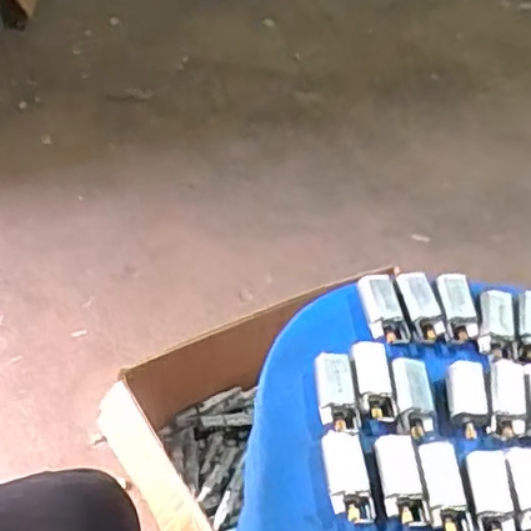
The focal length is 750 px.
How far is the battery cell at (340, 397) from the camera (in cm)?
40.0
